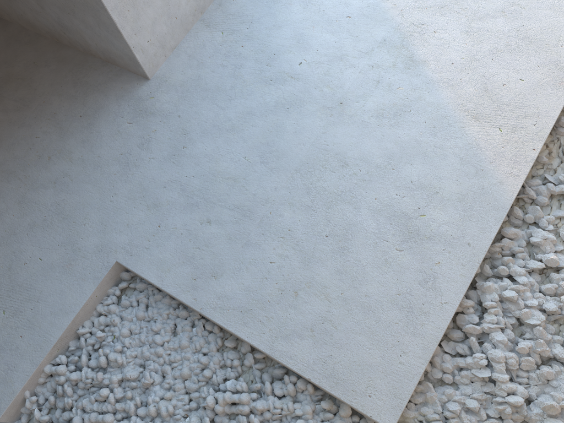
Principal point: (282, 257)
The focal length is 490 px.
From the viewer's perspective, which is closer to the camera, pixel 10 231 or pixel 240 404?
pixel 240 404

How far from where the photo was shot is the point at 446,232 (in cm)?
170

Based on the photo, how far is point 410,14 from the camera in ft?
6.91

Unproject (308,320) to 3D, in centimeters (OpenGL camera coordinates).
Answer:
(9, -22, -167)

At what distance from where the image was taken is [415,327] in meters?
1.60

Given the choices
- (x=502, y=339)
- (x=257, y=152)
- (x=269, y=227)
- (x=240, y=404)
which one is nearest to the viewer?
(x=502, y=339)

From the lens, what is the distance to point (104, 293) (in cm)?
194

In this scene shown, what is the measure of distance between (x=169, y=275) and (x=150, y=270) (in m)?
0.08

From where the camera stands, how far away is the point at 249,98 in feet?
6.87

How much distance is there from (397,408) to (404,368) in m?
0.13

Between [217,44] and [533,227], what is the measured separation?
1.57 m

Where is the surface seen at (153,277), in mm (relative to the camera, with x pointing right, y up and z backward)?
(-489, -78, -1849)

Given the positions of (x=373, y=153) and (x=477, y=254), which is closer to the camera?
(x=477, y=254)

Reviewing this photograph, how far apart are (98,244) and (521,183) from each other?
63.6 inches

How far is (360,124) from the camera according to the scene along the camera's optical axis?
1.94 meters

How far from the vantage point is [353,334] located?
1.63 meters

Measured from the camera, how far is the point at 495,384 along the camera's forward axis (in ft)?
5.07

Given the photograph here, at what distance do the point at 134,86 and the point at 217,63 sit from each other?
40cm

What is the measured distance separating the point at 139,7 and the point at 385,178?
1.24 meters

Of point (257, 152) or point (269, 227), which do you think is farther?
point (257, 152)

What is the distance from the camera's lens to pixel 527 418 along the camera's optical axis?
1.51 metres

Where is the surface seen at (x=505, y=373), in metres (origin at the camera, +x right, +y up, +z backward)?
(0.71, -0.37, -1.54)

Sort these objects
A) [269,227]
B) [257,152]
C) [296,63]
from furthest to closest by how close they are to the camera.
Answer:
[296,63]
[257,152]
[269,227]
